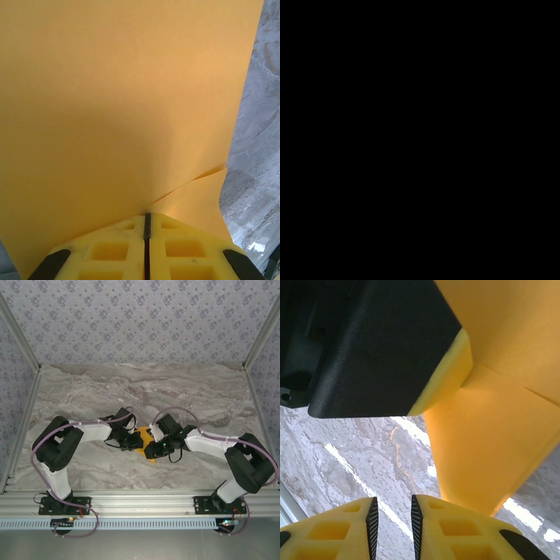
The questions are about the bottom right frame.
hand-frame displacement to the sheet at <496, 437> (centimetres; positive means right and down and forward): 4.8, -1.9, 2.3
